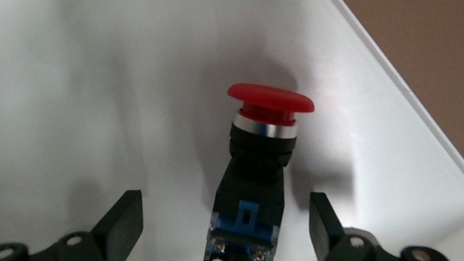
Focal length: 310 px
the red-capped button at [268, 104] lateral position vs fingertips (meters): 0.018 to the right
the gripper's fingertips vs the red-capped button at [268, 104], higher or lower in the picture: lower
